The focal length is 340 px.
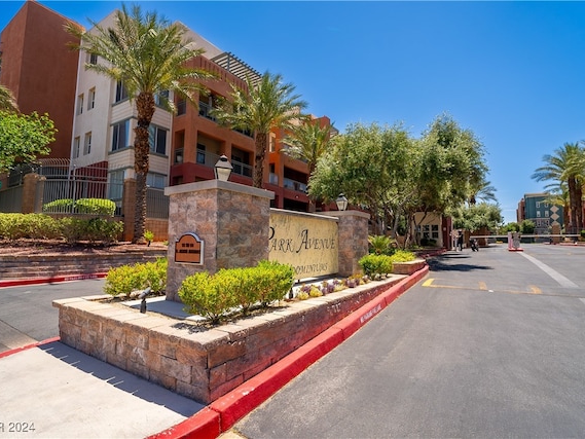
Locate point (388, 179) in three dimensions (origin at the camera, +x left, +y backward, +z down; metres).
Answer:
(-5.19, -18.26, -2.17)

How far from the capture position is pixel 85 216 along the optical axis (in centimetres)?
1624

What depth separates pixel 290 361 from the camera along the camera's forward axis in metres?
4.40

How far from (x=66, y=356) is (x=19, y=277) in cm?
906

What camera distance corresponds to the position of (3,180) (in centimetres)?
2337

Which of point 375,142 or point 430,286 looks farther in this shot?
point 375,142

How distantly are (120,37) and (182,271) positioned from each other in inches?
593

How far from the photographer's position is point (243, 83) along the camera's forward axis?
2727 cm

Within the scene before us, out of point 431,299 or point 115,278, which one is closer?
point 115,278

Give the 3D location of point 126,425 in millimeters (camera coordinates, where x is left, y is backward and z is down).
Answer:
(1466, -3095, 1829)

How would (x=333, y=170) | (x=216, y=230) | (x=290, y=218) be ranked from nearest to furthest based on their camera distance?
(x=216, y=230), (x=290, y=218), (x=333, y=170)

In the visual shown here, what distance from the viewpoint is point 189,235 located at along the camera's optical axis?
18.8 ft

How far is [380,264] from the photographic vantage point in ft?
30.9

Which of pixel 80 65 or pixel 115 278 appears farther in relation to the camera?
pixel 80 65

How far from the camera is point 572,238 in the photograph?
38.5 metres

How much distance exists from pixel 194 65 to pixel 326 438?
24.4 m

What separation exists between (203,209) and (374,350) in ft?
11.6

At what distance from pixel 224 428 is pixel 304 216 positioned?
5.82m

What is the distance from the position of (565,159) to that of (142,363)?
45.9m

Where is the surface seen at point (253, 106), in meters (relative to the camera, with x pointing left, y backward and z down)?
(2.47, -22.02, -7.26)

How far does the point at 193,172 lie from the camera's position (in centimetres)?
2228

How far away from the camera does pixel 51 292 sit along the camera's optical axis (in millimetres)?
9841

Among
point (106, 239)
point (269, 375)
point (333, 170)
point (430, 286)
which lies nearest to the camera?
point (269, 375)
